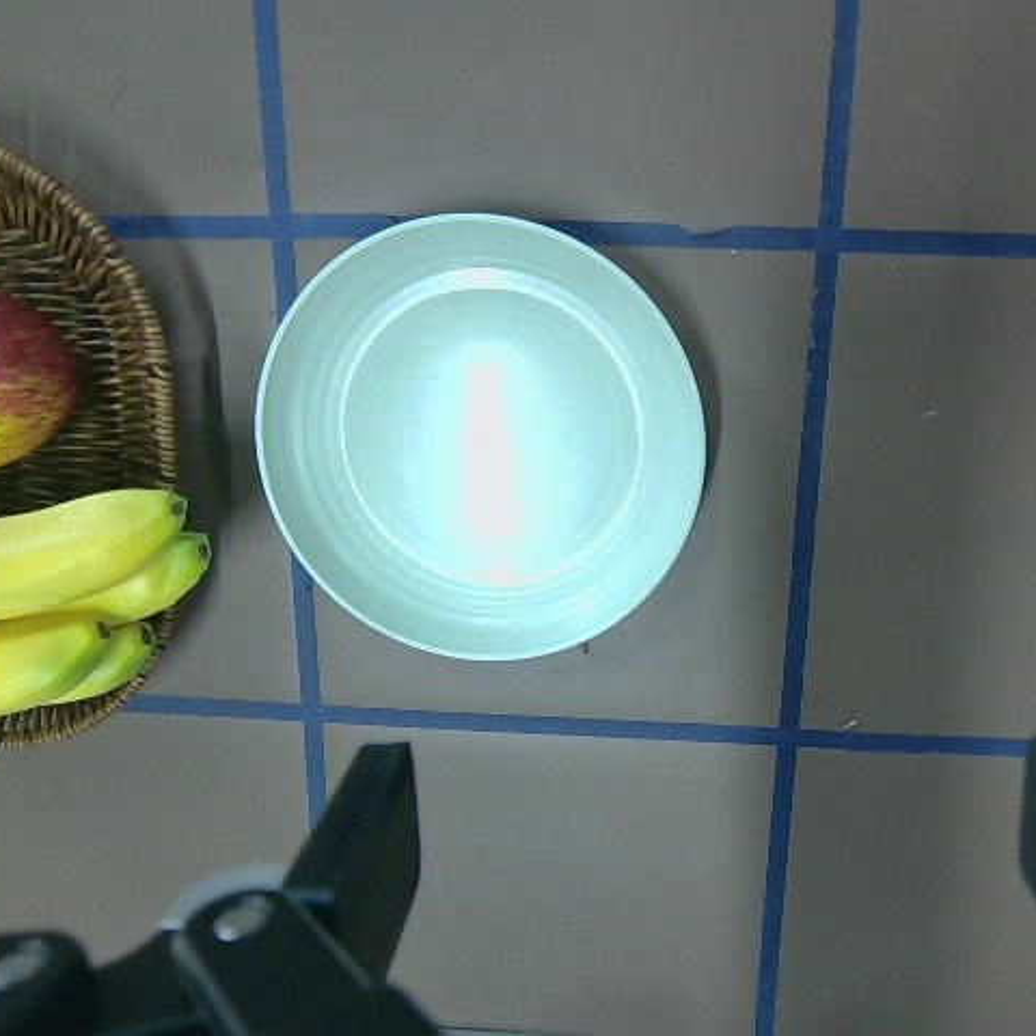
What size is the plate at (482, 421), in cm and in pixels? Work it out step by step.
True span ≈ 19.6 cm
Edges: (257, 437), (704, 437)
Span in the image = 704 - 257 = 447 px
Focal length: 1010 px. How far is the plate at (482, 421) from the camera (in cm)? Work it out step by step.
Distance = focal length · true span / span in the image = 1010 · 19.6 / 447 = 44.3 cm
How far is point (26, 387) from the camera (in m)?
0.409
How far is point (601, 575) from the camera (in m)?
0.464
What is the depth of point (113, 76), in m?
0.430
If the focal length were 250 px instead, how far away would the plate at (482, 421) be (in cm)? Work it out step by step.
Distance = focal length · true span / span in the image = 250 · 19.6 / 447 = 11.0 cm
